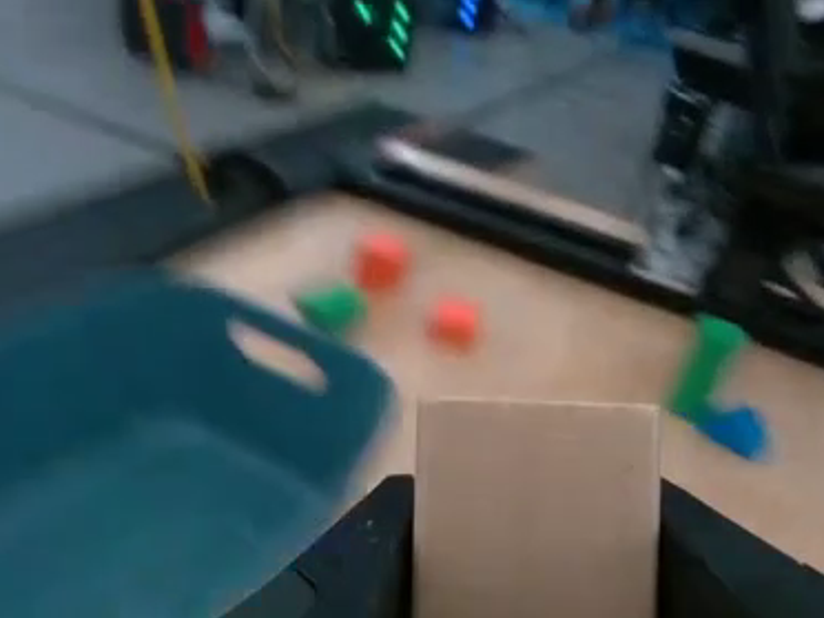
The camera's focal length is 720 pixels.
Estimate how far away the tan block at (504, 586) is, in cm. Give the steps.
Physical span ~ 2.9 cm
Endpoints: (414, 585), (655, 590)
Apparent span = sqrt((655 - 414)**2 + (590 - 585)**2) = 241 px
Distance from the camera = focal length * physical span / apparent span = 720 * 2.9 / 241 = 8.7 cm
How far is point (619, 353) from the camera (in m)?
0.519
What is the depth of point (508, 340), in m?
0.505
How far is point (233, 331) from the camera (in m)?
0.332
